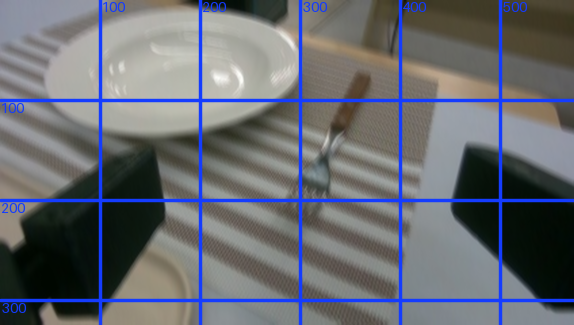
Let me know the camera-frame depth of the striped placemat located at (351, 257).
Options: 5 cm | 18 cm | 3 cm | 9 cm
18 cm
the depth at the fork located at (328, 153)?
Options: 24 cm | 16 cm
24 cm
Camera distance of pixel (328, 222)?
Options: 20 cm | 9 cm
20 cm
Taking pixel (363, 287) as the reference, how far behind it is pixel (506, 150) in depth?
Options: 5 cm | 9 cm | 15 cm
9 cm
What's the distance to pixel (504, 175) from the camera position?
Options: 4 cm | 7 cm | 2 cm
7 cm
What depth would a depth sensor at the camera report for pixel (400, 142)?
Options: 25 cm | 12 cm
25 cm
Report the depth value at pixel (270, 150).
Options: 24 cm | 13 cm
24 cm
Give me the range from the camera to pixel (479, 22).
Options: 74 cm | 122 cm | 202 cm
122 cm
